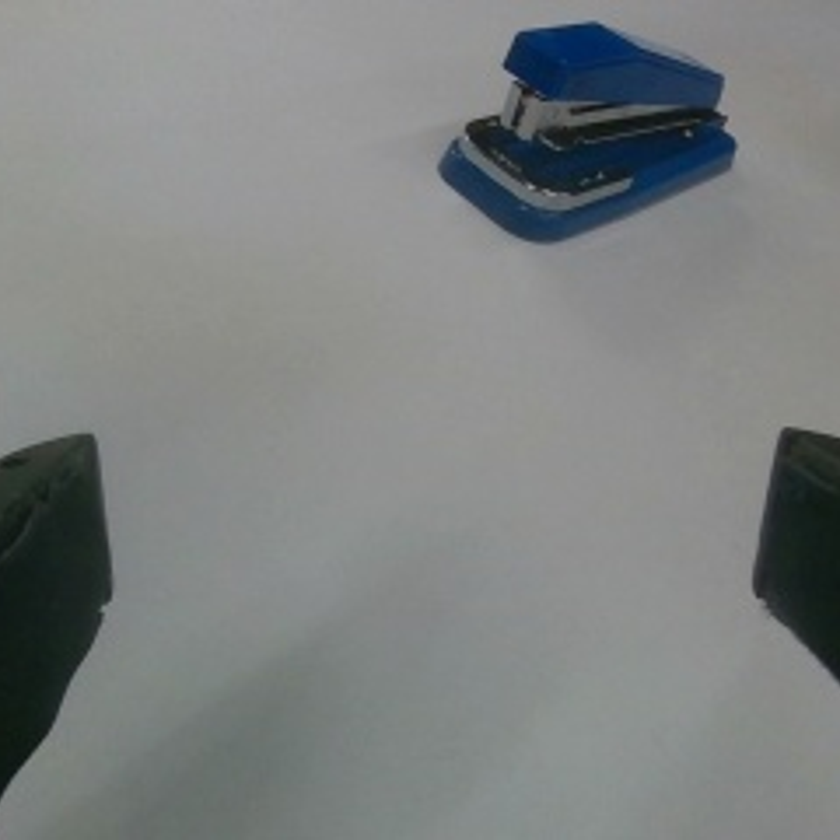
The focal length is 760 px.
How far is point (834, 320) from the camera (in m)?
0.263
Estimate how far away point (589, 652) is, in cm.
16.5
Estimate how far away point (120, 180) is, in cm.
24.7
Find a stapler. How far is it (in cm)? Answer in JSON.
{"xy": [607, 138], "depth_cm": 27.1}
